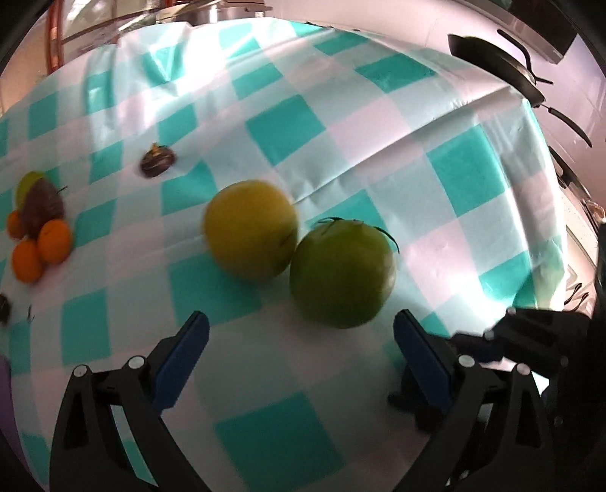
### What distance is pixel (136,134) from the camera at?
21.2 cm

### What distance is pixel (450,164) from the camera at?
13.0 cm

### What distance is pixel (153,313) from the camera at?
11.3 cm

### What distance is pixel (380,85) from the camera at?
12.6 cm

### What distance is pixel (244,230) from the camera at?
10.0 cm

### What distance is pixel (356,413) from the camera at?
9.6 cm

